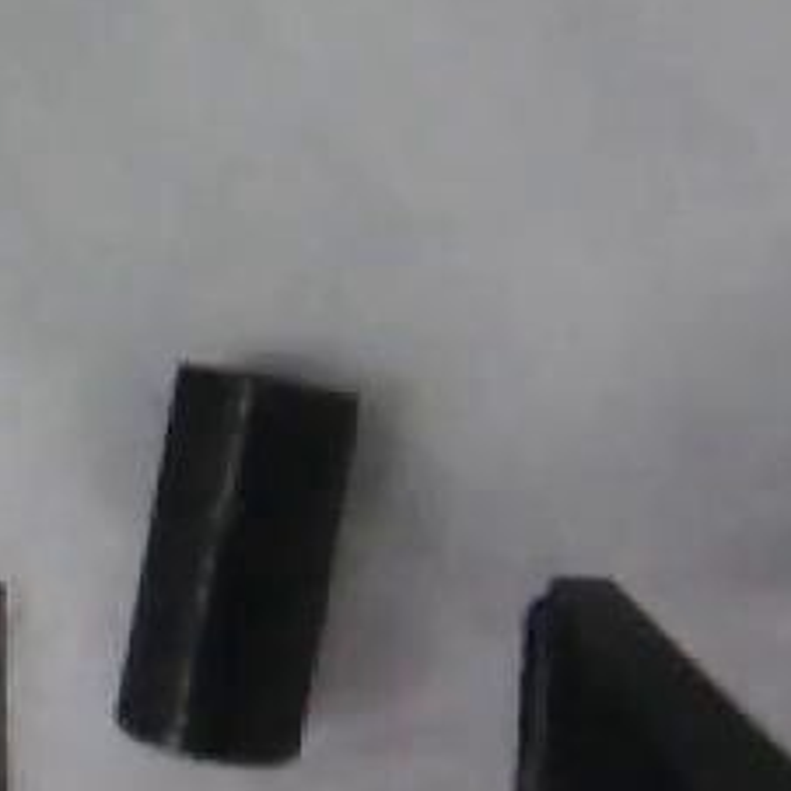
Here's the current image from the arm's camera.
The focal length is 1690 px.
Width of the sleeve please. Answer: Measured across, the sleeve comes to 1.8 cm.
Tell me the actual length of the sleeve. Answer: The estimated length of the sleeve is 3.6 cm.
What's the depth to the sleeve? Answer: The depth at the sleeve is 15.8 cm.
